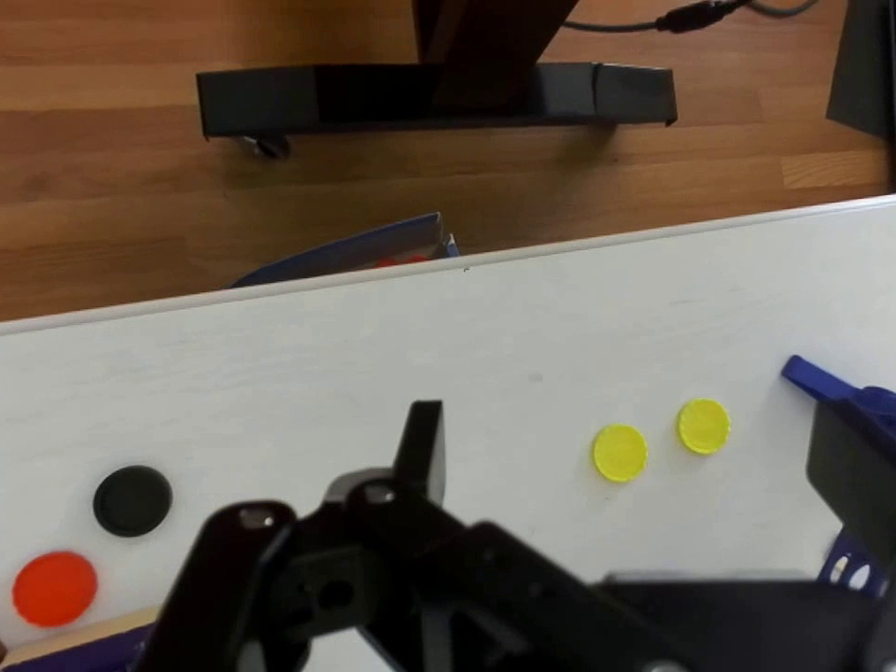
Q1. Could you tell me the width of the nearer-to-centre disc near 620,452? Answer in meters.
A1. about 0.033 m

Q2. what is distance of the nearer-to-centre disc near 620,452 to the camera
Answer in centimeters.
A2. about 38.4 cm

